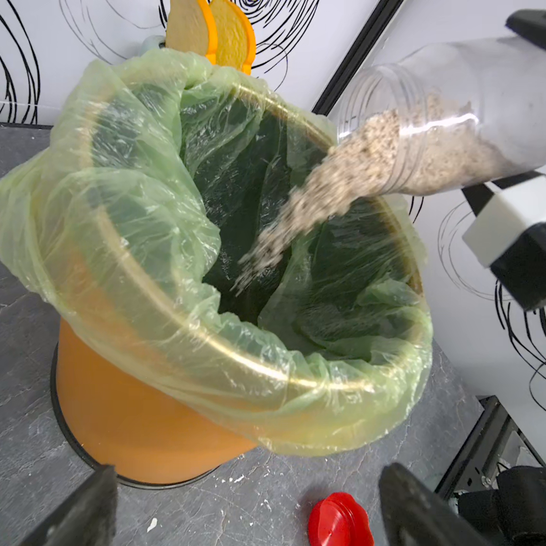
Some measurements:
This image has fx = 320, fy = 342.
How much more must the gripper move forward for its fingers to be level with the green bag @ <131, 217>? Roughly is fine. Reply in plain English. In the pointing direction, the distance still to close between the jaws and the green bag is 2 in.
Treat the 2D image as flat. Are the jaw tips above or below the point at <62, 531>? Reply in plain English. The jaw tips appear above the point at <62, 531> in the 2D image.
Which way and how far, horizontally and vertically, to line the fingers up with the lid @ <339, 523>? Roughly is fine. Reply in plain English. Lining the jaws up with the lid @ <339, 523> requires a translation of 4 in right and 12 in down.
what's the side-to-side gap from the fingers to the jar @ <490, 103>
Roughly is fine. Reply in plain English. The lateral shift required before the jaws line up with the jar is 5 in right.
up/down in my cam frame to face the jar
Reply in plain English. From the wrist cam's viewpoint, getting the tool on the jar means going up.
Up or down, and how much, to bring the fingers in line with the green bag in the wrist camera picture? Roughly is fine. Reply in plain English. Looking through the wrist camera, the vertical separation between the gripper's forward line and the green bag is 2 in up.
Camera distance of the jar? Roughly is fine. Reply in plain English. The jar lies at roughly 6 in from the camera.
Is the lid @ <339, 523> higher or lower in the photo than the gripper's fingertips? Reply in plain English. The lid @ <339, 523> is lower in the photo.
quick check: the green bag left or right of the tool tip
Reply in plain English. In this image, the green bag sits on the gripper's left.
